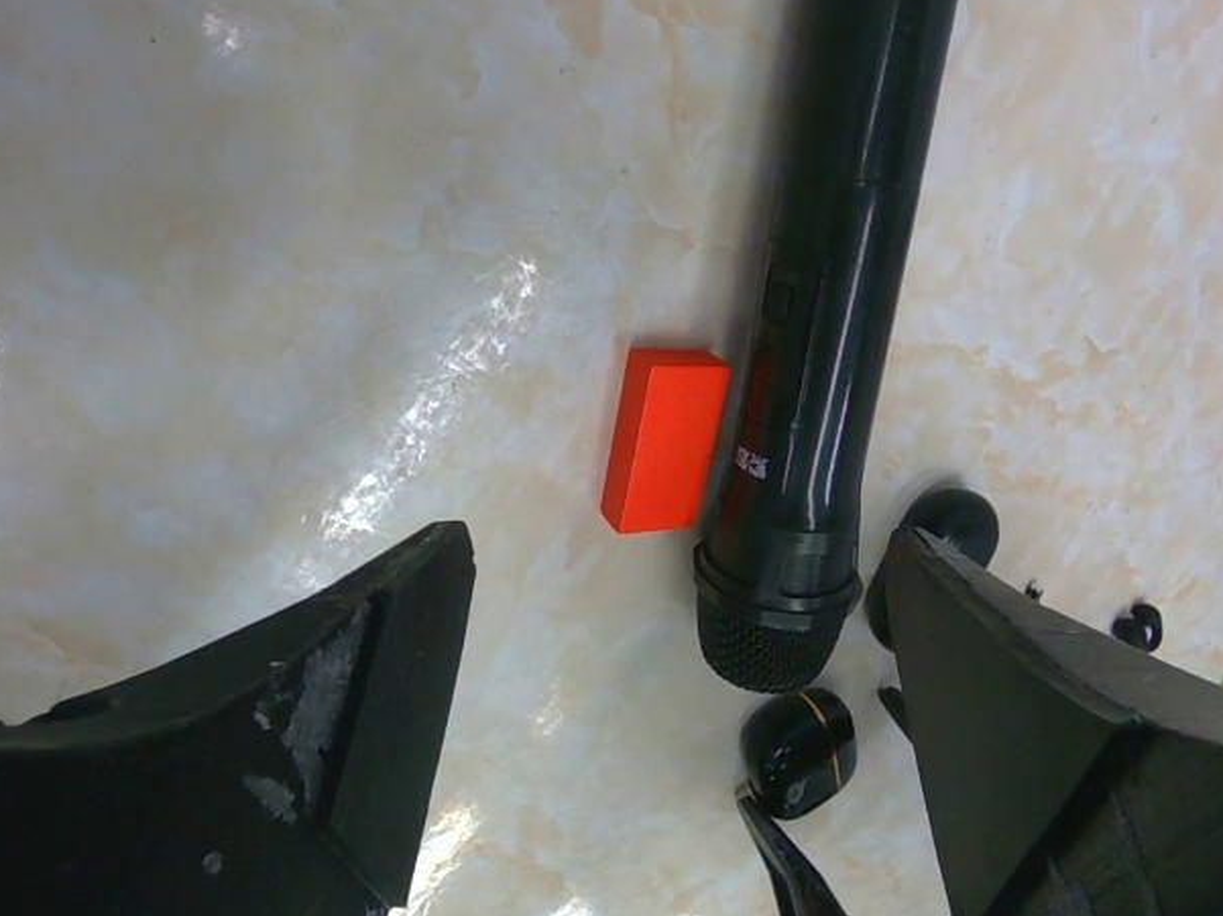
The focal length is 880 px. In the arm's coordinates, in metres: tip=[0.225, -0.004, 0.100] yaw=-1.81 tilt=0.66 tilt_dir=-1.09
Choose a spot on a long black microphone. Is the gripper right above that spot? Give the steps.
Long black microphone: pixel (833, 292)
Spot straight below the gripper: (490, 377)
Error right in the picture: about 0.078 m
Error up in the picture: about 0.019 m
Picture right, in the arm's axes = (cos(yaw), sin(yaw)) = (cos(-1.81), sin(-1.81)) = (-0.237, -0.972)
Picture up, in the arm's axes = (-sin(yaw), cos(yaw)) = (0.972, -0.237)
Move = error right * picture right + error up * picture up = 0.078 * (-0.237, -0.972) + 0.019 * (0.972, -0.237) = (0.000, -0.080) m
New position = tip + move = (0.225, -0.004) + (0.000, -0.080) = (0.225, -0.084) m
Length of the move = sqrt(0.000^2 + (-0.080)^2) = 0.080 m
Lined up (within 0.02 m)? 0.080 >= 0.02, so no
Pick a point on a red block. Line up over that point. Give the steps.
Red block: pixel (666, 440)
Spot straight below the gripper: (490, 377)
Error right in the picture: about 0.043 m
Error up in the picture: about -0.023 m
Picture right, in the arm's axes = (cos(yaw), sin(yaw)) = (cos(-1.81), sin(-1.81)) = (-0.237, -0.972)
Picture up, in the arm's axes = (-sin(yaw), cos(yaw)) = (0.972, -0.237)
Move = error right * picture right + error up * picture up = 0.043 * (-0.237, -0.972) + (-0.023) * (0.972, -0.237) = (-0.033, -0.036) m
New position = tip + move = (0.225, -0.004) + (-0.033, -0.036) = (0.192, -0.040) m
Length of the move = sqrt((-0.033)^2 + (-0.036)^2) = 0.049 m
Already lined up (within 0.02 m)? 0.049 >= 0.02, so no
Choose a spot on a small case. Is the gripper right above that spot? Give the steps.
Small case: pixel (798, 746)
Spot straight below the gripper: (490, 377)
Error right in the picture: about 0.098 m
Error up in the picture: about -0.161 m
Picture right, in the arm's axes = (cos(yaw), sin(yaw)) = (cos(-1.81), sin(-1.81)) = (-0.237, -0.972)
Picture up, in the arm's axes = (-sin(yaw), cos(yaw)) = (0.972, -0.237)
Move = error right * picture right + error up * picture up = 0.098 * (-0.237, -0.972) + (-0.161) * (0.972, -0.237) = (-0.180, -0.057) m
New position = tip + move = (0.225, -0.004) + (-0.180, -0.057) = (0.045, -0.061) m
Length of the move = sqrt((-0.180)^2 + (-0.057)^2) = 0.189 m
Lined up (within 0.02 m)? 0.189 >= 0.02, so no
